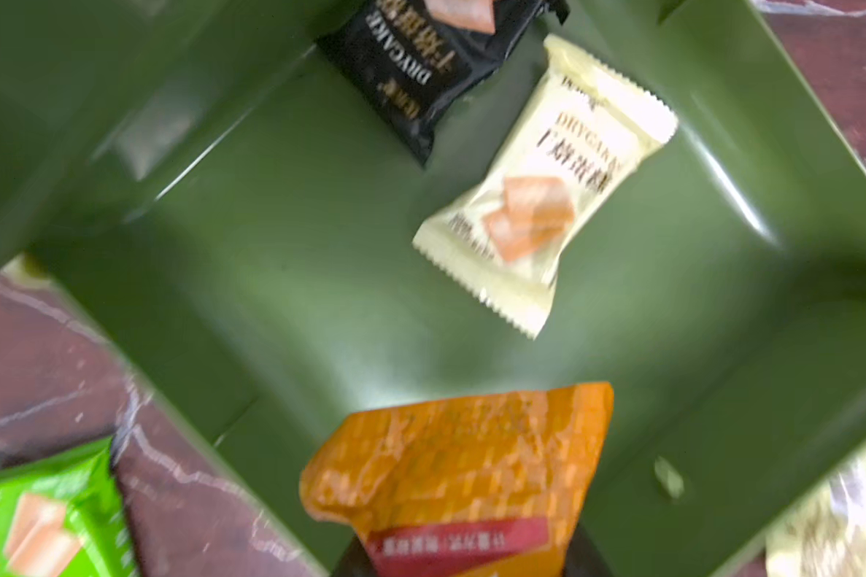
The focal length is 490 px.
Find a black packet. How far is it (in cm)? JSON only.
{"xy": [412, 60], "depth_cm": 16.2}
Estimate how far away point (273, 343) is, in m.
0.186
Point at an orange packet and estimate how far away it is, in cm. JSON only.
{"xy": [456, 482], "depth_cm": 8.2}
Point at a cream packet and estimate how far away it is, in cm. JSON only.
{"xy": [830, 546], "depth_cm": 18.2}
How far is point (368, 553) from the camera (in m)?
0.079
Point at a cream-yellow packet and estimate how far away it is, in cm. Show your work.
Pixel: (592, 124)
Edge pixels: (470, 291), (618, 73)
Span in pixels = √((618 - 470)² + (291 - 73)²) = 263 px
Real span ≈ 8.6 cm
Depth = focal length × real span / span in pixels = 490 × 8.6 / 263 = 16.0 cm
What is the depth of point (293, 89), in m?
0.177
